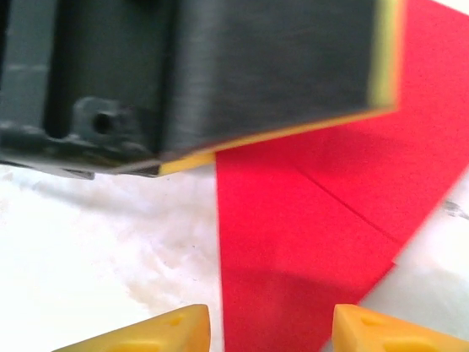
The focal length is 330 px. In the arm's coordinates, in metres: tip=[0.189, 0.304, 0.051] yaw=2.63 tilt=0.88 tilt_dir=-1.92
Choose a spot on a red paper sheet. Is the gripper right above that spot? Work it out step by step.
Red paper sheet: pixel (321, 208)
Where the gripper would land: (292, 326)
Offset right in the image ≈ 0.015 m
Offset up in the image ≈ 0.049 m
Image right, in the arm's axes = (cos(yaw), sin(yaw)) = (cos(2.63), sin(2.63)) = (-0.872, 0.490)
Image up, in the arm's axes = (-sin(yaw), cos(yaw)) = (-0.490, -0.872)
Move = offset right × image right + offset up × image up = 0.015 × (-0.872, 0.490) + 0.049 × (-0.490, -0.872) = (-0.037, -0.035) m
Goal = tip + move = (0.189, 0.304) + (-0.037, -0.035) = (0.152, 0.269) m
Length of the move = √((-0.037)² + (-0.035)²) = 0.051 m
Lined up (within 0.02 m)? 0.051 ≥ 0.02, so no
